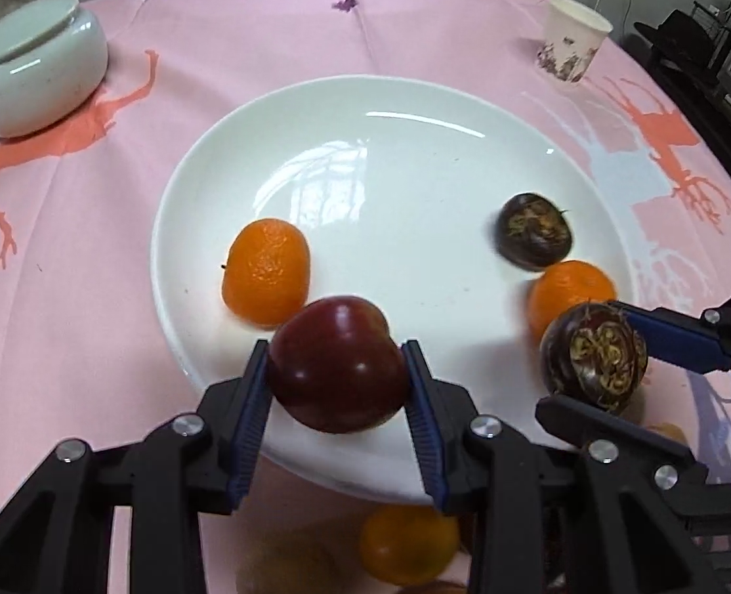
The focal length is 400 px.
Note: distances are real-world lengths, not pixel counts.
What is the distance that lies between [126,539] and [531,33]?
578 millimetres

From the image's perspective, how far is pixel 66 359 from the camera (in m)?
0.16

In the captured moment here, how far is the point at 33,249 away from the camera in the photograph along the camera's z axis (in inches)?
6.92

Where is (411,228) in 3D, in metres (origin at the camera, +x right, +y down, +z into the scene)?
(0.026, -0.038, 0.221)

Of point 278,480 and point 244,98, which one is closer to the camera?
point 278,480

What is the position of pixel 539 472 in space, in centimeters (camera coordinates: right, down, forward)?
(3.4, 3.5, 6.9)

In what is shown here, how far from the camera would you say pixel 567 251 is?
0.21 metres

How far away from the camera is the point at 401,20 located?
34.0cm

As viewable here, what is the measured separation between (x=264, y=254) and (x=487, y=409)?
0.12 meters

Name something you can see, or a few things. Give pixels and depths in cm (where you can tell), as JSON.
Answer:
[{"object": "white plate", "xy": [401, 145], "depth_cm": 24.8}, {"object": "dark red plum", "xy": [336, 375], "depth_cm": 10.0}, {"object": "dark brown water chestnut", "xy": [595, 359]}]

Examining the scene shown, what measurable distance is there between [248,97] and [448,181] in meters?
0.15

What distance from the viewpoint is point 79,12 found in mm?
199

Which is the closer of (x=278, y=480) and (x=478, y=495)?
(x=478, y=495)

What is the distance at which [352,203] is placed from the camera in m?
0.22

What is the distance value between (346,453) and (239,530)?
0.06 m

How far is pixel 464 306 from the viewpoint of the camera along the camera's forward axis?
0.662 ft

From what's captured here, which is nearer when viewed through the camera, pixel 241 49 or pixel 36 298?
pixel 36 298

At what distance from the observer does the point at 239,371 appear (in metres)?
0.16
